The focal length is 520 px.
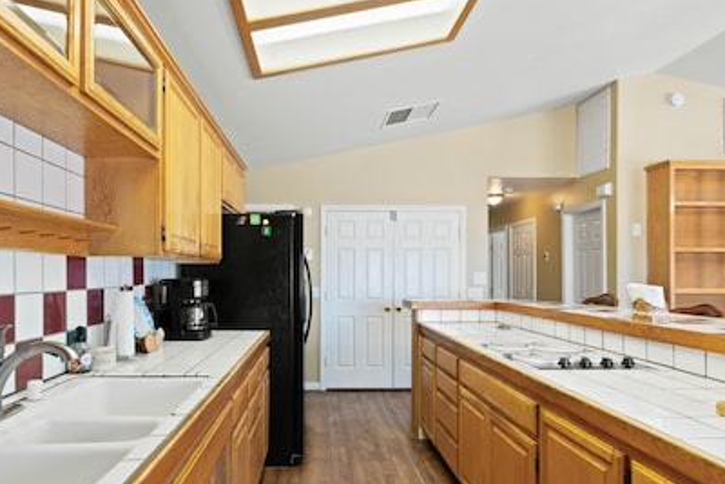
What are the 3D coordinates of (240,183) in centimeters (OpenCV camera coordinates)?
(-94, -43, 394)

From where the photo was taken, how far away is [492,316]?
4.03 m

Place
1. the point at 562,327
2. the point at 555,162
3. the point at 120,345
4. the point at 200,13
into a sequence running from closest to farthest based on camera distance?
the point at 120,345, the point at 200,13, the point at 562,327, the point at 555,162

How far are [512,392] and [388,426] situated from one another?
2.36 meters

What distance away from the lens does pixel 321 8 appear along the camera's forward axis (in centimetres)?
282

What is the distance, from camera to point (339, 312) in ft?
18.5

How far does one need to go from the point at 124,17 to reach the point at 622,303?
519 centimetres

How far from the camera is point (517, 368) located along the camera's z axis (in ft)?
6.55

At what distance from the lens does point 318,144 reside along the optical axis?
5.24 meters

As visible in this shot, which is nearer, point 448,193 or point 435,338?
point 435,338

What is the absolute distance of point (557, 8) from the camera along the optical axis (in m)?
3.55

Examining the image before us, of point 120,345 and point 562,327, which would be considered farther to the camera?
point 562,327

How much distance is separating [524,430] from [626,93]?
472cm

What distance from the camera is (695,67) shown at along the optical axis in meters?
5.46

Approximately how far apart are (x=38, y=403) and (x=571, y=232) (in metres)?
6.01

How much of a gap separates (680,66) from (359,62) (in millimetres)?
3692

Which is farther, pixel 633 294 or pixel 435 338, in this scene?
pixel 435 338

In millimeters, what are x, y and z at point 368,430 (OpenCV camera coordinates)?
(42, 1502, 4054)

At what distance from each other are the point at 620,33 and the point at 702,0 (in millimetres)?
513

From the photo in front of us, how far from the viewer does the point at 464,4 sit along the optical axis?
10.5 feet

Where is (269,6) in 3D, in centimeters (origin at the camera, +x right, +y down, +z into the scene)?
(-48, -117, 268)

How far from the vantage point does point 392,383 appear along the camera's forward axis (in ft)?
18.4

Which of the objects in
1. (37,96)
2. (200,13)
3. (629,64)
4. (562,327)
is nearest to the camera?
(37,96)
